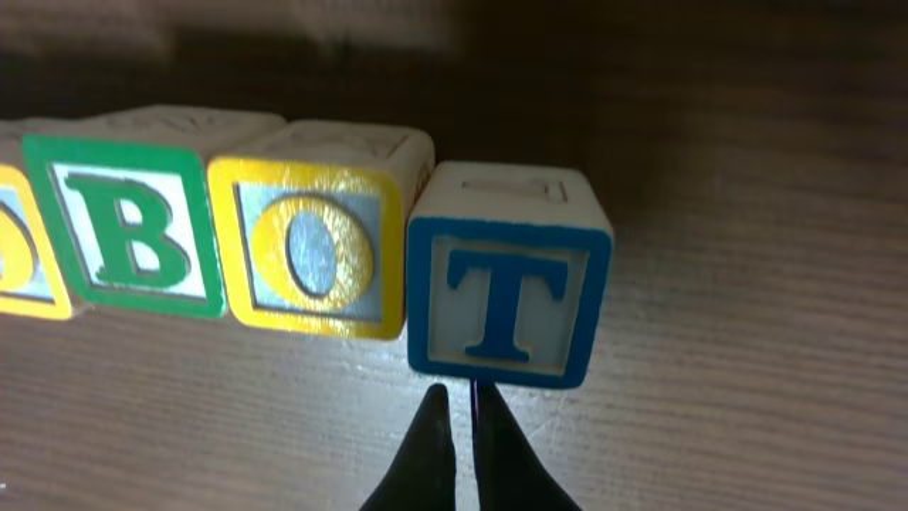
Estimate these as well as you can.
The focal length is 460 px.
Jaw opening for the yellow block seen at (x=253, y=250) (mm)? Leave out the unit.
29

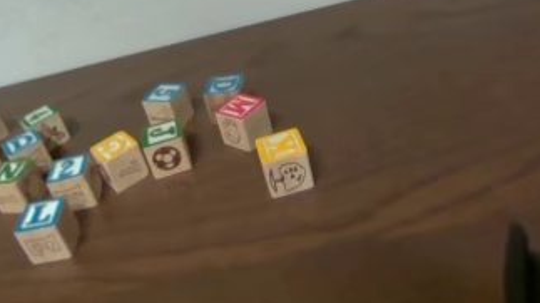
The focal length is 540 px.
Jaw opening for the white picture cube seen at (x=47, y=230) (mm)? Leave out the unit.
41

